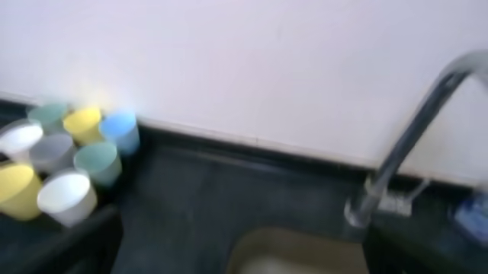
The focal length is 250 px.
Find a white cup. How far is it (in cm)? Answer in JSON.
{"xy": [66, 197], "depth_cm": 42.0}
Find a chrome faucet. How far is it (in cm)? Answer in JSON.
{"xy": [368, 198], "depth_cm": 42.1}
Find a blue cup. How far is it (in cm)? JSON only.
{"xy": [117, 128], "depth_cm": 54.0}
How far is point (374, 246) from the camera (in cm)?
8.9
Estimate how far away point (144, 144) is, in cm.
56.8
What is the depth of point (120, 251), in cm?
42.6
